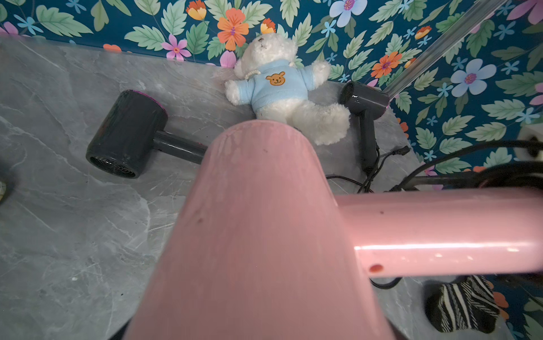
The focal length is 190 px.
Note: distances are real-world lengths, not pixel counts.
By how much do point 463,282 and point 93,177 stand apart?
0.771 metres

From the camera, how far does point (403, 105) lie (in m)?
0.674

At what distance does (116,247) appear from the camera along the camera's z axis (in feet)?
0.887

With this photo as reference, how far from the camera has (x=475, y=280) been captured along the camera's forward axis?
0.445 m

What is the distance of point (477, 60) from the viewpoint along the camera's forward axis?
0.506 m

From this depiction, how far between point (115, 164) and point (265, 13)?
1.355 feet

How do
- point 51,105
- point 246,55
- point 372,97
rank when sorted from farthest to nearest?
point 372,97
point 246,55
point 51,105

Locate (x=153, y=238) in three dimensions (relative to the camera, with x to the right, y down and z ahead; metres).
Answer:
(-0.165, 0.096, 0.289)

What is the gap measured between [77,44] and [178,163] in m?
0.325

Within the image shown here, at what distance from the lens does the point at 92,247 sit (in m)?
0.262

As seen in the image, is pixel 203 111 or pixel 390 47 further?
pixel 390 47

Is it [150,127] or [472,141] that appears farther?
[472,141]

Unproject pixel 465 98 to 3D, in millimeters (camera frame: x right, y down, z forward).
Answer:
(571, -191, 533)

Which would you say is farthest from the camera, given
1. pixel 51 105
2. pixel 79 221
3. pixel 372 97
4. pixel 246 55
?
pixel 372 97

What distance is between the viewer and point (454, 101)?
1.809ft

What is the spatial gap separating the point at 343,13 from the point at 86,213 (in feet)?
2.095

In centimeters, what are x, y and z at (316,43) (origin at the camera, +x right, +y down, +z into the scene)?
(14.4, -31.9, 50.7)

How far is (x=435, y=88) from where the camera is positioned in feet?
1.932

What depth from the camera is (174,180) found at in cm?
33.3

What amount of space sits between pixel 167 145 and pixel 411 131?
767 millimetres

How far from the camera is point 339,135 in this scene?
34.6 centimetres

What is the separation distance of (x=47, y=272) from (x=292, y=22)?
603 millimetres

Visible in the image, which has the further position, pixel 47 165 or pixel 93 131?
pixel 93 131
